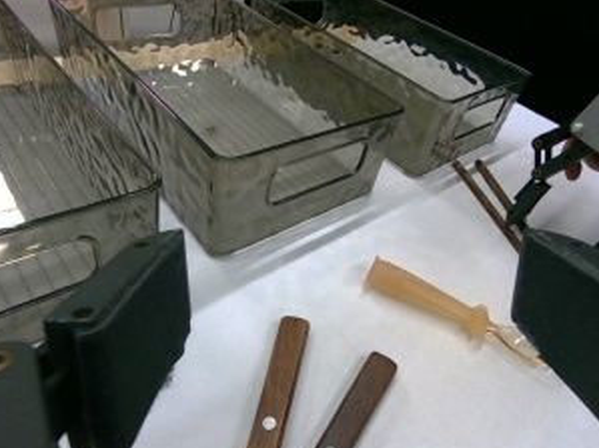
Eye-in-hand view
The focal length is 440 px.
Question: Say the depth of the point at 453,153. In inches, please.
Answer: It's roughly 15.7 inches from the lens.

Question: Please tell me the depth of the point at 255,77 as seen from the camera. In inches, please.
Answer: It's about 16.8 inches away.

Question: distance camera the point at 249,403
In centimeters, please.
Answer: About 21.0 centimeters from the camera.

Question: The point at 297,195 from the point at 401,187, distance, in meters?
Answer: Just about 0.120 meters.

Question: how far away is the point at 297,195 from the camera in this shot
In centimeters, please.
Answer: 28.5 centimeters or so.

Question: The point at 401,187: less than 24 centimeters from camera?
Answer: No.

